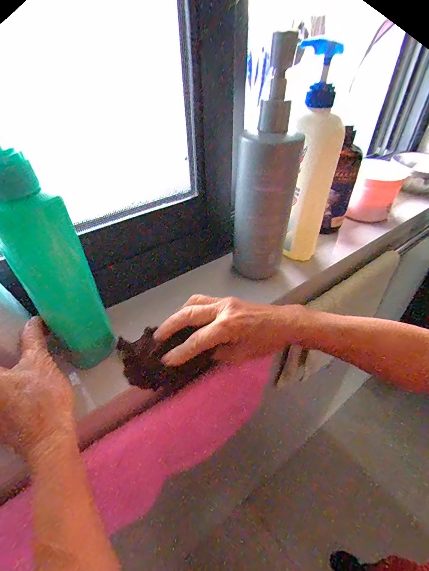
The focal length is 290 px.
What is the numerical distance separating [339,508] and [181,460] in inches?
6.97

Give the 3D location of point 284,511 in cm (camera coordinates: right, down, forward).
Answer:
(7.7, 24.9, 31.7)

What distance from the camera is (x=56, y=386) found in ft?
0.751

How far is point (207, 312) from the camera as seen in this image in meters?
0.300

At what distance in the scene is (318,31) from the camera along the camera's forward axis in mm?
337

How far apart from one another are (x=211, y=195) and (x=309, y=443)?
329mm

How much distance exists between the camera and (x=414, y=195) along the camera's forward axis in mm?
621

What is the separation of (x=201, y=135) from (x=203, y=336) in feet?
0.785

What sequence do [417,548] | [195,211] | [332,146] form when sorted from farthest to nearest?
[195,211]
[332,146]
[417,548]

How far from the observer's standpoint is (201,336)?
11.44 inches

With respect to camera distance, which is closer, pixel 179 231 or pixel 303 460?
pixel 303 460

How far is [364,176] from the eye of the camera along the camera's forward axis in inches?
25.37

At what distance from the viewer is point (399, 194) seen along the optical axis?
0.588m

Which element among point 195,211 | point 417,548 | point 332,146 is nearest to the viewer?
point 417,548

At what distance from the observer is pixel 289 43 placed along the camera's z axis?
0.266 m

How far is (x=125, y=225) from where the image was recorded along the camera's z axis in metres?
0.442

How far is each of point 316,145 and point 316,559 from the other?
0.466m

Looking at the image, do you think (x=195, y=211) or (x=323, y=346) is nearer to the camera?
(x=323, y=346)

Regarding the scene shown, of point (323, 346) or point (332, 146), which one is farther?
point (332, 146)

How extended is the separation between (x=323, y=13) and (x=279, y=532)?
565 millimetres

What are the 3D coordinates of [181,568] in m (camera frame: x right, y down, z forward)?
(-0.032, 0.277, 0.281)

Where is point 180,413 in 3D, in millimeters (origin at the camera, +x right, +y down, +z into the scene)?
(-40, 152, 341)

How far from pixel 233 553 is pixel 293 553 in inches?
2.49
